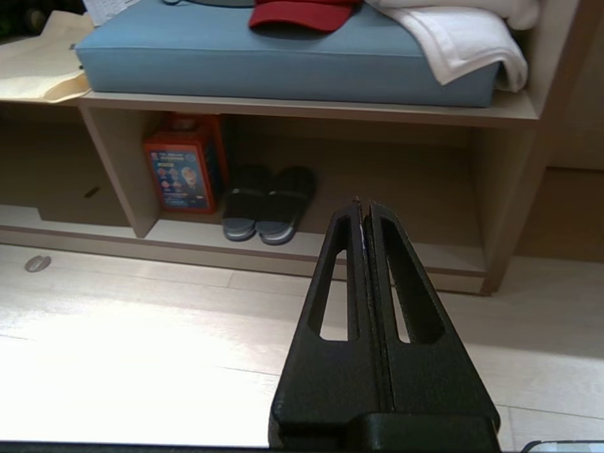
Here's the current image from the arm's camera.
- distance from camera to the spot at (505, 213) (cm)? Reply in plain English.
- Around 76.6 cm.
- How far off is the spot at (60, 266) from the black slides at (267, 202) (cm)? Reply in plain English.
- Around 53.8 cm.
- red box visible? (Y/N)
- Y
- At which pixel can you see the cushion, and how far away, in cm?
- (273, 58), 68.9 cm
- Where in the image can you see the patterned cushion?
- I don't see the patterned cushion anywhere in the frame.
